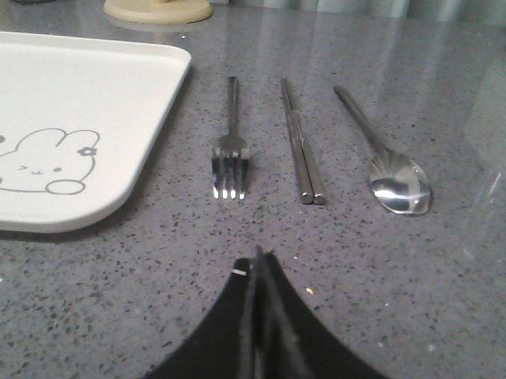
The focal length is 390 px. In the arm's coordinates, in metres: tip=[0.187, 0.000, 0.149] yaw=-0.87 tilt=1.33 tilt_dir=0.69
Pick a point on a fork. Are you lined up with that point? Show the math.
Fork: at (230, 153)
Where the gripper would land if lowered vertically: (257, 370)
Offset right in the picture ≈ -0.016 m
Offset up in the picture ≈ 0.130 m
Picture right, in the arm's axes = (cos(yaw), sin(yaw)) = (cos(-0.87), sin(-0.87)) = (0.645, -0.764)
Picture up, in the arm's axes = (-sin(yaw), cos(yaw)) = (0.764, 0.645)
Move = offset right × picture right + offset up × picture up = -0.016 × (0.645, -0.764) + 0.130 × (0.764, 0.645) = (0.089, 0.096) m
Target = tip + move = (0.187, 0.000) + (0.089, 0.096) = (0.276, 0.096) m
Distance to move = √(0.089² + 0.096²) = 0.131 m
Lined up (within 0.02 m)? 0.131 ≥ 0.02, so no
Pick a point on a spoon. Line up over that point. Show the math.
Spoon: at (387, 159)
Where the gripper would land if lowered vertically: (257, 370)
Offset right in the picture ≈ 0.090 m
Offset up in the picture ≈ 0.147 m
Picture right, in the arm's axes = (cos(yaw), sin(yaw)) = (cos(-0.87), sin(-0.87)) = (0.645, -0.764)
Picture up, in the arm's axes = (-sin(yaw), cos(yaw)) = (0.764, 0.645)
Move = offset right × picture right + offset up × picture up = 0.090 × (0.645, -0.764) + 0.147 × (0.764, 0.645) = (0.170, 0.026) m
Target = tip + move = (0.187, 0.000) + (0.170, 0.026) = (0.357, 0.026) m
Distance to move = √(0.170² + 0.026²) = 0.172 m
Already lined up (within 0.02 m)? 0.172 ≥ 0.02, so no
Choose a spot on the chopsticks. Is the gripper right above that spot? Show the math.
Chopsticks: at (302, 149)
Where the gripper would land if lowered vertically: (257, 370)
Offset right in the picture ≈ 0.032 m
Offset up in the picture ≈ 0.151 m
Picture right, in the arm's axes = (cos(yaw), sin(yaw)) = (cos(-0.87), sin(-0.87)) = (0.645, -0.764)
Picture up, in the arm's axes = (-sin(yaw), cos(yaw)) = (0.764, 0.645)
Move = offset right × picture right + offset up × picture up = 0.032 × (0.645, -0.764) + 0.151 × (0.764, 0.645) = (0.136, 0.073) m
Target = tip + move = (0.187, 0.000) + (0.136, 0.073) = (0.323, 0.073) m
Distance to move = √(0.136² + 0.073²) = 0.154 m
Lined up (within 0.02 m)? 0.154 ≥ 0.02, so no
